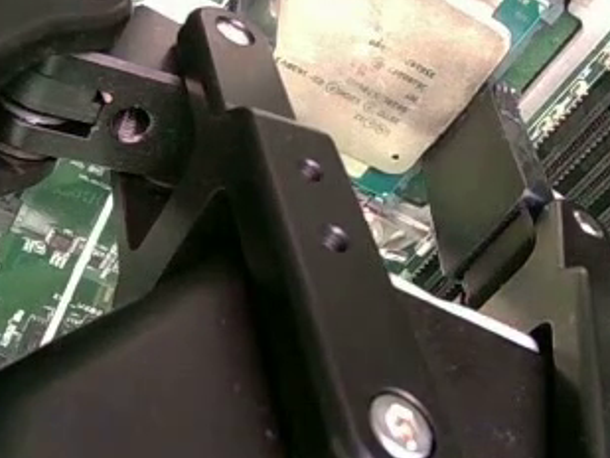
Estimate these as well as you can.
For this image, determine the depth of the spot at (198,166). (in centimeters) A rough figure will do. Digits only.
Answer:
10
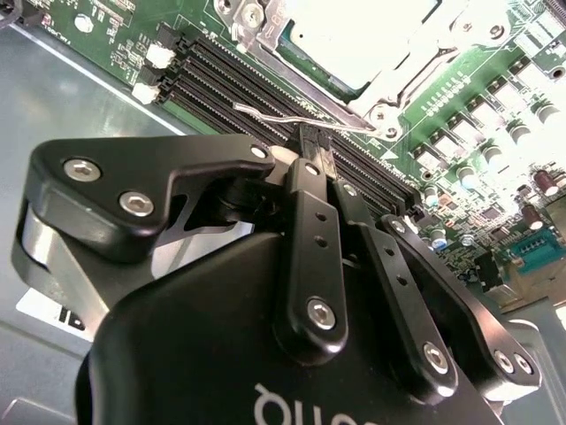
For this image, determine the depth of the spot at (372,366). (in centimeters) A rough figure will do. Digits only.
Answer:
7
